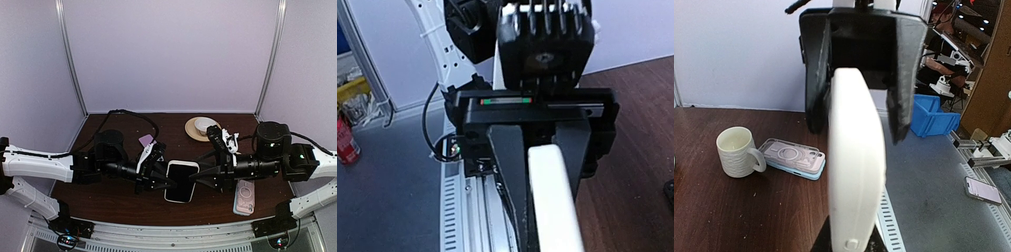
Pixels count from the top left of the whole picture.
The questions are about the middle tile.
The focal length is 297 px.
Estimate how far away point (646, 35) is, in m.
0.761
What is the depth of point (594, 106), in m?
0.176
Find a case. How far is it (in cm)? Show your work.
Pixel: (555, 248)
Endpoints: (539, 245), (582, 238)
Size in pixels = √((582 - 539)² + (245 - 238)²) = 44 px
True size ≈ 1.2 cm
Depth = focal length · true size / size in pixels = 297 · 1.2 / 44 = 8.1 cm
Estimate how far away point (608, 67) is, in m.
0.795
